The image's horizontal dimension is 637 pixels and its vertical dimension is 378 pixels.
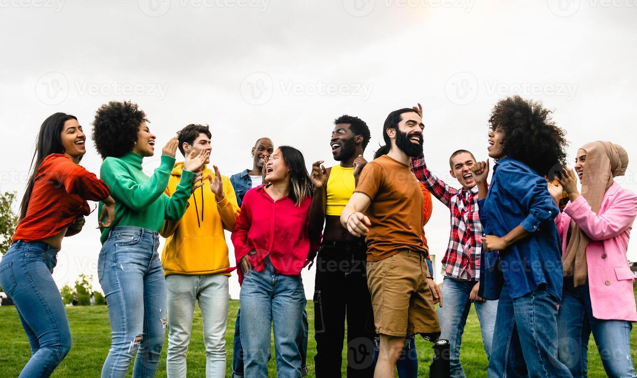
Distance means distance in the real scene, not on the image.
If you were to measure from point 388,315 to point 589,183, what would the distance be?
2266mm

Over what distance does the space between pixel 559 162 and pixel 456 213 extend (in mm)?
1872

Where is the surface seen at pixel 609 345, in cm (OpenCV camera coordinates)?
(242, 130, 470)

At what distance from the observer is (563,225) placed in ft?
17.7

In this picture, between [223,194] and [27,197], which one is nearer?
[27,197]

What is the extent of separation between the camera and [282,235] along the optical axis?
546cm

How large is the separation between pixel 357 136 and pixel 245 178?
1930 millimetres

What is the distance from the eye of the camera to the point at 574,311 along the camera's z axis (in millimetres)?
5031

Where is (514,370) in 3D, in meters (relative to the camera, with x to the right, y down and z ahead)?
(1.53, 1.42, 4.42)

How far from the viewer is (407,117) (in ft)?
16.9

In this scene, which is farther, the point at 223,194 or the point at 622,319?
the point at 223,194

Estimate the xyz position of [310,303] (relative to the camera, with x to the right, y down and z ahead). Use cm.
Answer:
(-30, 408, 2022)

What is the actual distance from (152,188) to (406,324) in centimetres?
241

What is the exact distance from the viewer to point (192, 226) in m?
5.85

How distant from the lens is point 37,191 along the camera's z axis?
4.67 metres

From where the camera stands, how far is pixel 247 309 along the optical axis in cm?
520

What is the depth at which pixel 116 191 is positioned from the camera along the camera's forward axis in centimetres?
481

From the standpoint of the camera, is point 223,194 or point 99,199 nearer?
point 99,199

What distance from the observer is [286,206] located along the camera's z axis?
18.4 ft

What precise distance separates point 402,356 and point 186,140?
332 cm

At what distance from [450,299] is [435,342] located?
127 cm
